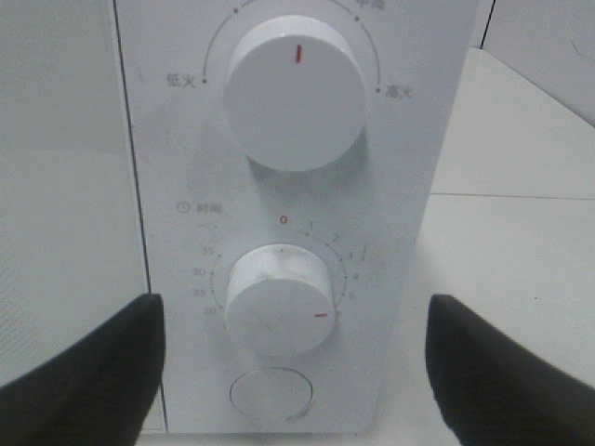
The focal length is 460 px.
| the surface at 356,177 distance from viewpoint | 0.146 m |
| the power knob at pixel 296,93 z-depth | 0.114 m |
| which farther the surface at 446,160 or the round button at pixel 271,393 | the surface at 446,160 |
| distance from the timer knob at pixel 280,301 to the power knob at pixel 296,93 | 0.069 m |
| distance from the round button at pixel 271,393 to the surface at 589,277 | 0.294 m |
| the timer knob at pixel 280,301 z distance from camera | 0.150 m |
